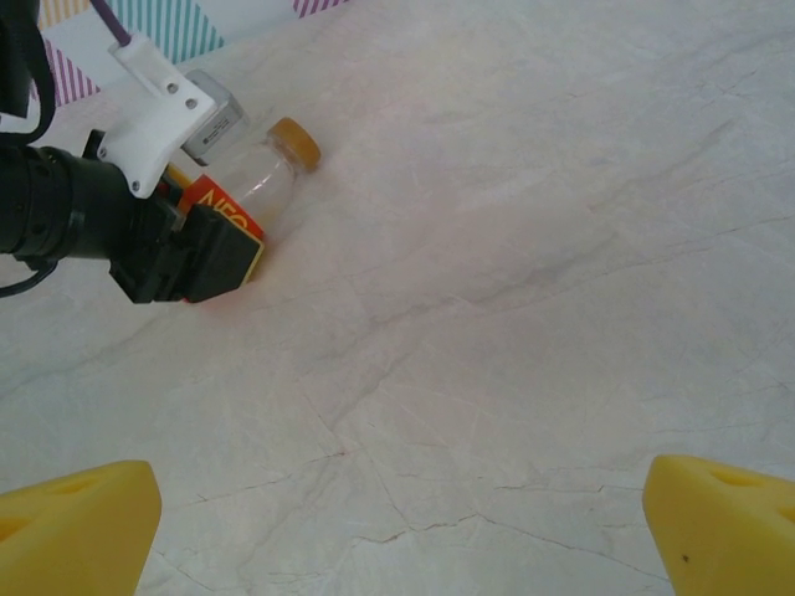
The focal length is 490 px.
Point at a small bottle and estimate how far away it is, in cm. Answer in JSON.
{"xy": [257, 174], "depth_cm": 35.9}
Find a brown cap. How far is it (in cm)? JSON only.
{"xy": [288, 130], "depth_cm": 36.0}
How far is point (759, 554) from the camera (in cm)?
6.5
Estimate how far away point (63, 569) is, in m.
0.070
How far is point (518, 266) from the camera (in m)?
0.292
